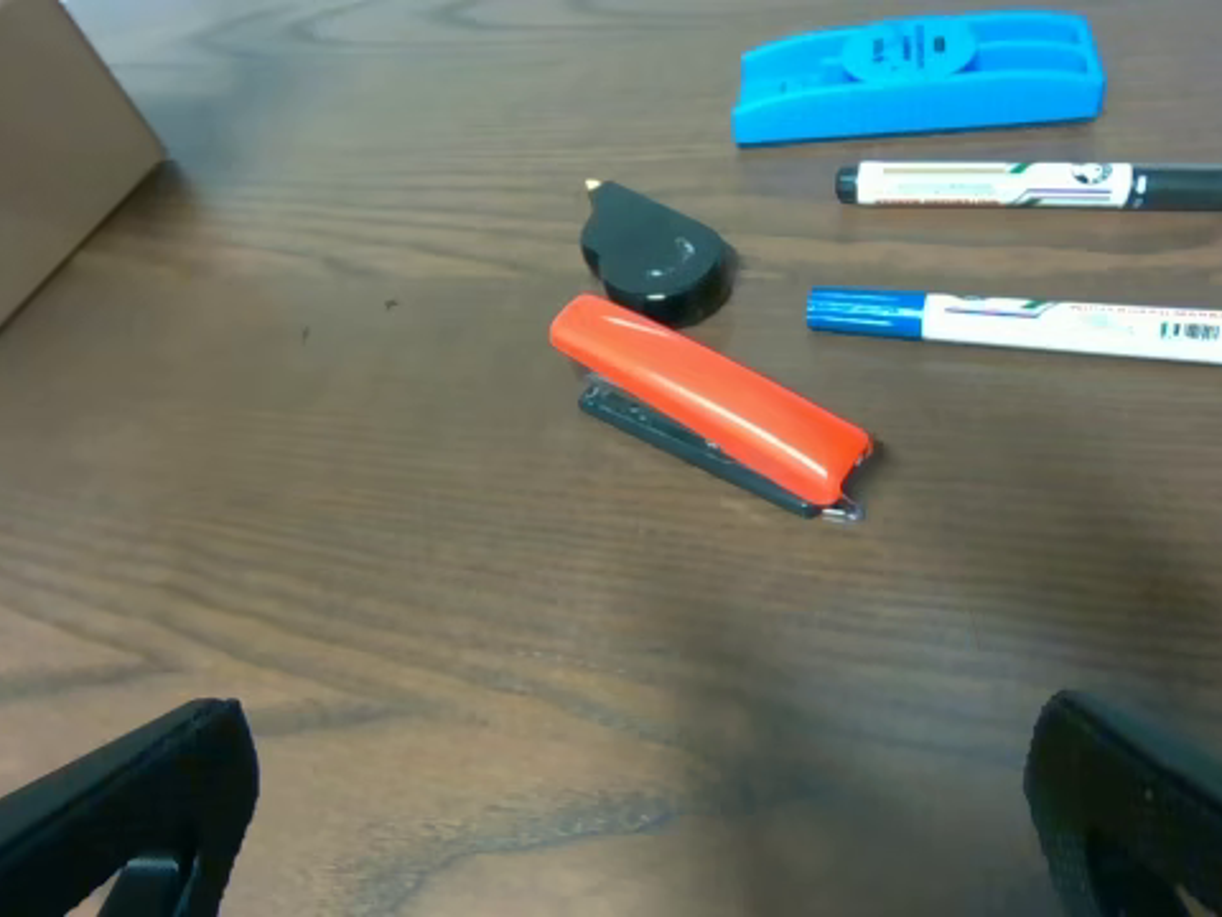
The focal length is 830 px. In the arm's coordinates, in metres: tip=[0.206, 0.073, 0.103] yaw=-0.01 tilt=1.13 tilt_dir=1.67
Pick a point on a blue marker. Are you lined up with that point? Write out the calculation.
Blue marker: pixel (1151, 332)
Spot straight below the gripper: below the picture
Error right in the picture ~ 0.135 m
Error up in the picture ~ 0.149 m
Picture right, in the arm's axes = (cos(yaw), sin(yaw)) = (cos(-0.01), sin(-0.01)) = (1.000, -0.010)
Picture up, in the arm's axes = (-sin(yaw), cos(yaw)) = (0.010, 1.000)
Move = error right * picture right + error up * picture up = 0.135 * (1.000, -0.010) + 0.149 * (0.010, 1.000) = (0.136, 0.148) m
Goal = tip + move = (0.206, 0.073) + (0.136, 0.148) = (0.342, 0.221) m
Distance to move = sqrt(0.136**2 + 0.148**2) = 0.201 m
Lined up (within 0.02 m)? 0.201 >= 0.02, so no
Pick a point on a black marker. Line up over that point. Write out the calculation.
Black marker: pixel (1116, 187)
Spot straight below the gripper: below the picture
Error right in the picture ~ 0.149 m
Error up in the picture ~ 0.220 m
Picture right, in the arm's axes = (cos(yaw), sin(yaw)) = (cos(-0.01), sin(-0.01)) = (1.000, -0.010)
Picture up, in the arm's axes = (-sin(yaw), cos(yaw)) = (0.010, 1.000)
Move = error right * picture right + error up * picture up = 0.149 * (1.000, -0.010) + 0.220 * (0.010, 1.000) = (0.151, 0.219) m
Goal = tip + move = (0.206, 0.073) + (0.151, 0.219) = (0.357, 0.292) m
Distance to move = sqrt(0.151**2 + 0.219**2) = 0.266 m
Already lined up (within 0.02 m)? 0.266 >= 0.02, so no
